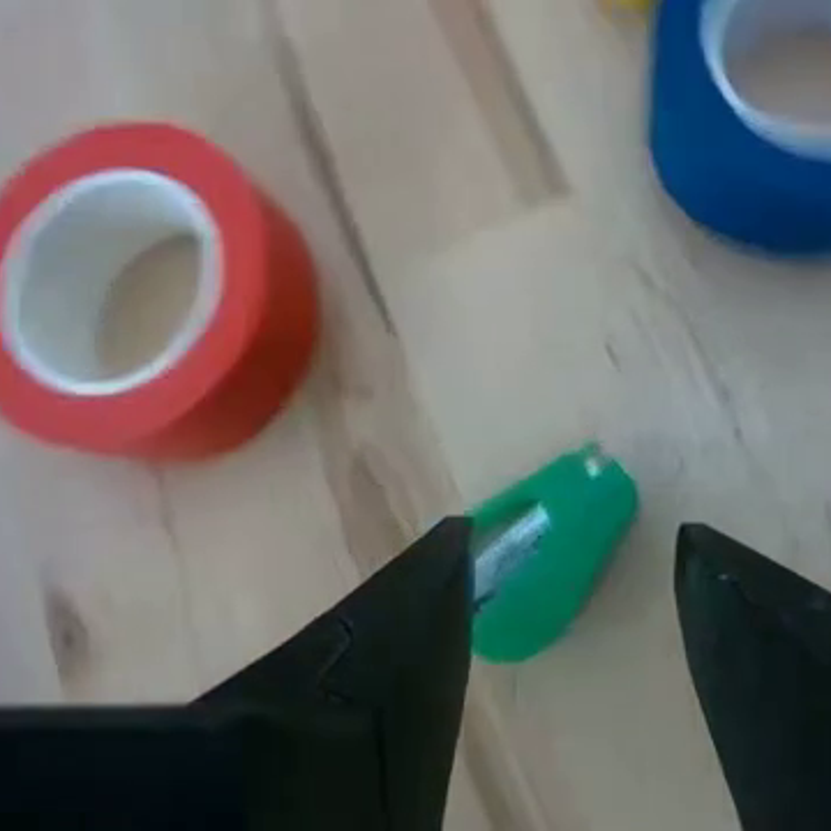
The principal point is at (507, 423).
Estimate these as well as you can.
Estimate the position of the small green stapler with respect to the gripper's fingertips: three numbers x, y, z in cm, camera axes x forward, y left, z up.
(0.9, 0.4, -0.2)
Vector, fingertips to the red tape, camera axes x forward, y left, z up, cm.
(5.2, 9.1, 4.8)
